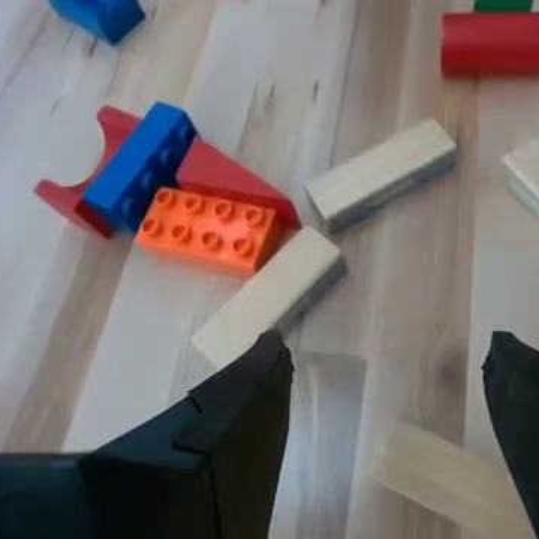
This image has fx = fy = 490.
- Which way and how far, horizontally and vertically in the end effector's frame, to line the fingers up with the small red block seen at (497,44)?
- right by 0.072 m / up by 0.083 m
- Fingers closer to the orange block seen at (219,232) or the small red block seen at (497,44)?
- the orange block
